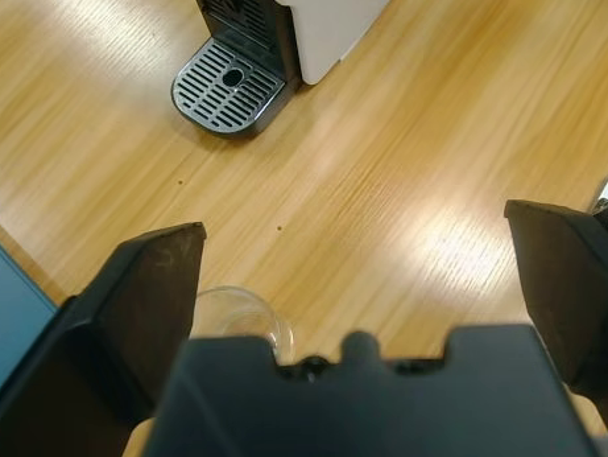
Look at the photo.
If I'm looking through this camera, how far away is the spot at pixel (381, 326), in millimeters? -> Estimated at 310 millimeters.
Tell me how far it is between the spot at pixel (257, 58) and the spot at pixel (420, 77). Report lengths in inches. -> It's about 6.0 inches.
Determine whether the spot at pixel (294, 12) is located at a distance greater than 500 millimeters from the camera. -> Nope.
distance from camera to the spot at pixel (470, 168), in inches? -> 13.5 inches or so.
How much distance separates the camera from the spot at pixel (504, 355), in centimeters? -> Close to 5.0 centimeters.
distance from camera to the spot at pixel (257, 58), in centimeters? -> About 35.4 centimeters from the camera.
